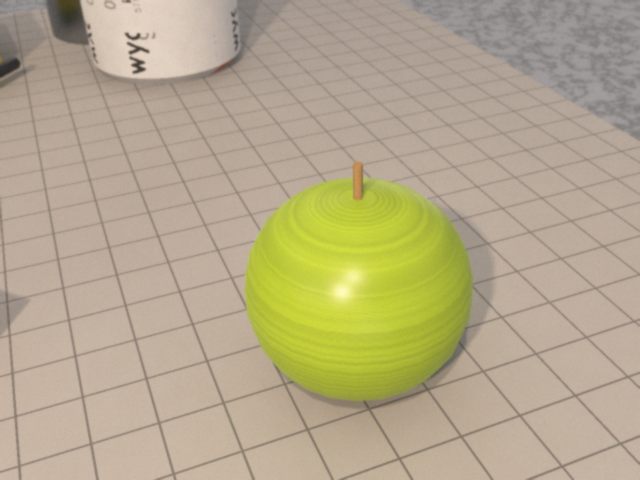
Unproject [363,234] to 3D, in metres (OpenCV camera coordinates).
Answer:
(0.011, -0.001, 0.182)

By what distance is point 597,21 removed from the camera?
9.340 feet

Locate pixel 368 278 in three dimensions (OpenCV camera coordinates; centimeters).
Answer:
(1.2, 0.9, 17.8)

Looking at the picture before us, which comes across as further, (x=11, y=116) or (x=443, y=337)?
(x=11, y=116)

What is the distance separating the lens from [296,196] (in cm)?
20.3

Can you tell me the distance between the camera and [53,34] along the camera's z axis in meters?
0.489

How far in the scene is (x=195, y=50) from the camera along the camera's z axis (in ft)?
1.326

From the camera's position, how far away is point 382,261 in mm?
179

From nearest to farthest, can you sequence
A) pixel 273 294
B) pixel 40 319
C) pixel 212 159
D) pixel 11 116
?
pixel 273 294, pixel 40 319, pixel 212 159, pixel 11 116

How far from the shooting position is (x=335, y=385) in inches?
7.46

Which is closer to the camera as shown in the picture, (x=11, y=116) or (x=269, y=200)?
(x=269, y=200)

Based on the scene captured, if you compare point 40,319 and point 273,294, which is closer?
point 273,294

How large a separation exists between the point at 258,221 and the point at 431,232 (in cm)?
11.9

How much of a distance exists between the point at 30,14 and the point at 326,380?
449mm

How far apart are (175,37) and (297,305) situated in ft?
0.848

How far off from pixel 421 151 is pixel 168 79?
157 mm

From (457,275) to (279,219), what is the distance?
49 millimetres

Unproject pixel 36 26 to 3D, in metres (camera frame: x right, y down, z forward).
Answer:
(-0.197, -0.148, 0.507)

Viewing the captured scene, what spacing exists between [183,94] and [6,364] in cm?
21.0

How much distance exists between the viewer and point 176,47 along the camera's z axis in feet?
1.307

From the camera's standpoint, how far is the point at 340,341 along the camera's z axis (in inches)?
7.09

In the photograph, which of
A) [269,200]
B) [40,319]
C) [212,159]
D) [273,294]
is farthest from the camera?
[212,159]

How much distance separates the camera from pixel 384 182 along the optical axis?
0.202 meters
